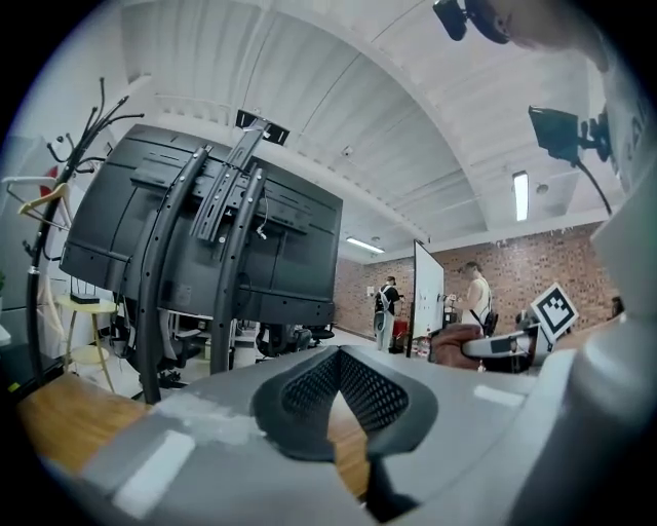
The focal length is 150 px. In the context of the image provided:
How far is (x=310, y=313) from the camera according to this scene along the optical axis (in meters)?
0.60

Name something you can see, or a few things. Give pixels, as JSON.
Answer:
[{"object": "standing person", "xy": [389, 309]}]

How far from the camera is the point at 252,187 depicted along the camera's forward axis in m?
0.43

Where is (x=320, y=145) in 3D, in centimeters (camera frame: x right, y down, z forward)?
(-14.6, -154.6, 167.8)

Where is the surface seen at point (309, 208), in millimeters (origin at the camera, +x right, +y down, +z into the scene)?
(-107, -276, 697)

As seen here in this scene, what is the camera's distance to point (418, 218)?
2892mm

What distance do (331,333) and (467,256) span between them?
3.21 meters

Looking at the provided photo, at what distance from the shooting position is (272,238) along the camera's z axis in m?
0.57

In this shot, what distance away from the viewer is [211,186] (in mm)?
390

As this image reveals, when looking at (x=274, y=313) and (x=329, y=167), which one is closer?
(x=274, y=313)

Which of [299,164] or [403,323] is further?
[403,323]

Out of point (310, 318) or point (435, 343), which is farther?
point (310, 318)

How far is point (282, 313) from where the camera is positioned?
533mm

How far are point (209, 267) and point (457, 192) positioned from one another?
3.03m

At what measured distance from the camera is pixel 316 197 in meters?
0.74

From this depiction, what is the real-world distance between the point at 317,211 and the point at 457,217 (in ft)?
10.39

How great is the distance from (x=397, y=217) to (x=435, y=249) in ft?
4.58

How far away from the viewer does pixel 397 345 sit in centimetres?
326.0
